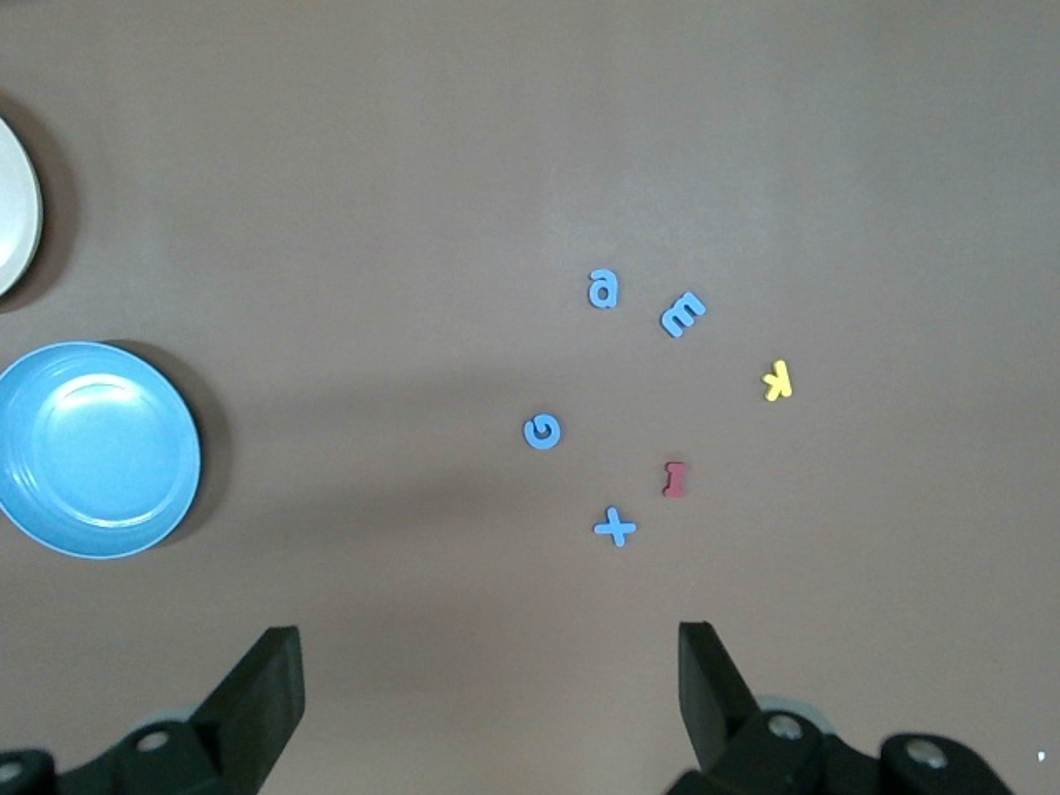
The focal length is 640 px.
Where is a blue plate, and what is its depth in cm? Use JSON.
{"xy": [101, 459], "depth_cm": 58.6}
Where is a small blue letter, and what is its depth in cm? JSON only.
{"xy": [605, 282], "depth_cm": 56.0}
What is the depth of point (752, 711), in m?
0.113
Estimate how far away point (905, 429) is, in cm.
57.8
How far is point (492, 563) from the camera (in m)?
0.601
